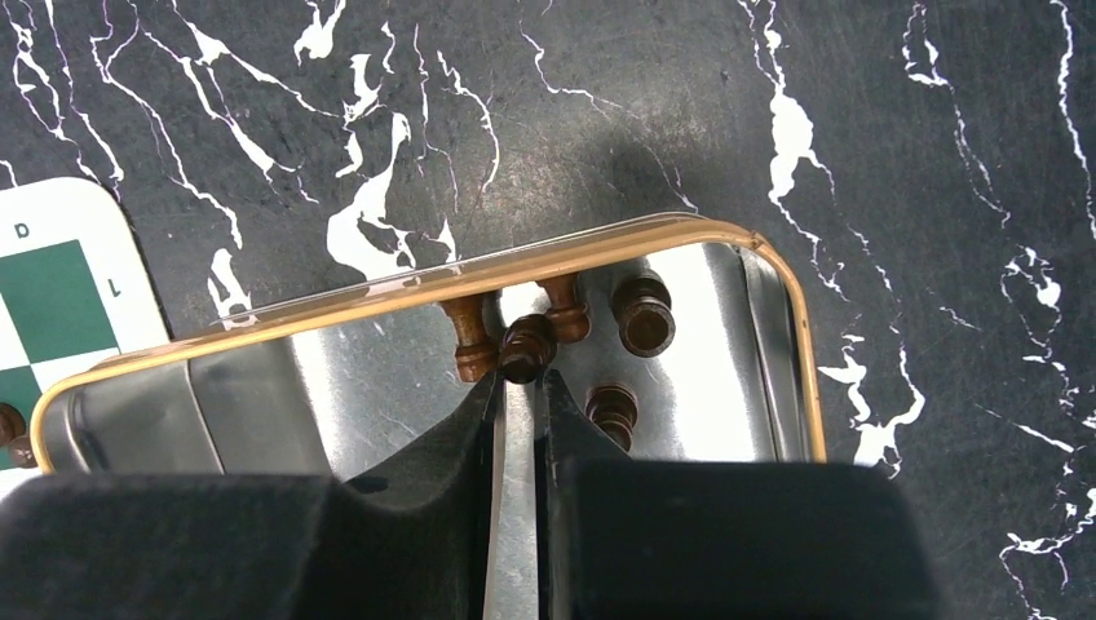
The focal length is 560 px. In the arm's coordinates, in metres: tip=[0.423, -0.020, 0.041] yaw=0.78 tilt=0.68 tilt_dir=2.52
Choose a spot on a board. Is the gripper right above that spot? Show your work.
Board: at (82, 317)
Where the gripper would land: (533, 355)
Gap right in the picture ≈ -0.154 m
Gap up in the picture ≈ 0.009 m
Picture right, in the arm's axes = (cos(yaw), sin(yaw)) = (cos(0.78), sin(0.78)) = (0.711, 0.703)
Picture up, in the arm's axes = (-sin(yaw), cos(yaw)) = (-0.703, 0.711)
Move = gap right × picture right + gap up × picture up = -0.154 × (0.711, 0.703) + 0.009 × (-0.703, 0.711) = (-0.116, -0.102) m
Goal = tip + move = (0.423, -0.020) + (-0.116, -0.102) = (0.307, -0.122) m
Length of the move = √((-0.116)² + (-0.102)²) = 0.154 m
Lined up (within 0.02 m)? 0.154 ≥ 0.02, so no
